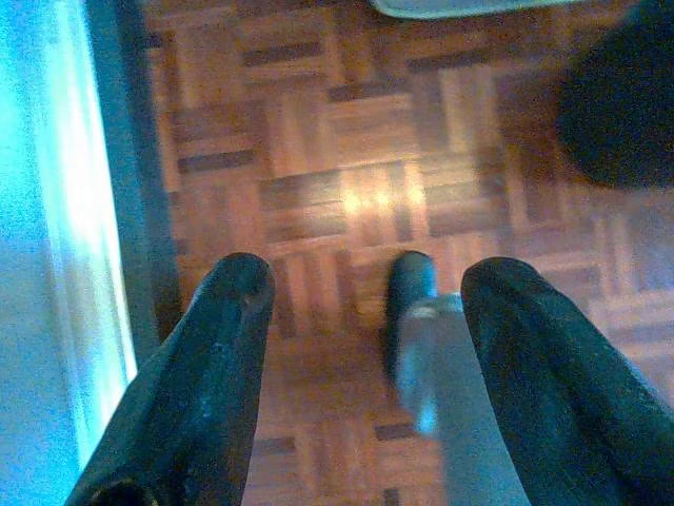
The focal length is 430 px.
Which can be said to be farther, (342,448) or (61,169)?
(342,448)

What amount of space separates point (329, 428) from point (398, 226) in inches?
12.63

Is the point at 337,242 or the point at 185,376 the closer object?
the point at 185,376

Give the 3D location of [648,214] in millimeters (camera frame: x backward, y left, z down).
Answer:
(-623, -463, -58)

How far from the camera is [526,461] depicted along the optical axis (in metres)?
0.074

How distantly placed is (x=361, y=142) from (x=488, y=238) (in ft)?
0.774

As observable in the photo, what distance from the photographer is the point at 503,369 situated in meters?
0.083

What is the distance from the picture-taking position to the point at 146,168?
0.629 metres

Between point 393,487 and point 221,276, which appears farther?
point 393,487

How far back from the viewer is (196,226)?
629mm

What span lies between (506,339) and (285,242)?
0.570 m

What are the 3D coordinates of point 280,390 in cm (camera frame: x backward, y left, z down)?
(-63.4, 8.7, 20.6)

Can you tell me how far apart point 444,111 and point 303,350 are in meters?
0.417

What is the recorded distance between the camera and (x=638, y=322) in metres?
0.618

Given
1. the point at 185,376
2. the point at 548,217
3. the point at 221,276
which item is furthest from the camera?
the point at 548,217

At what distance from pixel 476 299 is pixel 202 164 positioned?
0.603m

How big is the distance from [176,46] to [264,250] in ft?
1.105

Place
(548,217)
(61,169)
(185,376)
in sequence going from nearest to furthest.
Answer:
1. (185,376)
2. (61,169)
3. (548,217)

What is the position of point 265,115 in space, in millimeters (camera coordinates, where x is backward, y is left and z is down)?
(-635, 109, -207)

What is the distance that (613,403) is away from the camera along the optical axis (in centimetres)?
5.7

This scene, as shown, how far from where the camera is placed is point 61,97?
570mm

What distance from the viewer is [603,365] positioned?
0.201 ft

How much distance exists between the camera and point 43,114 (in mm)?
536
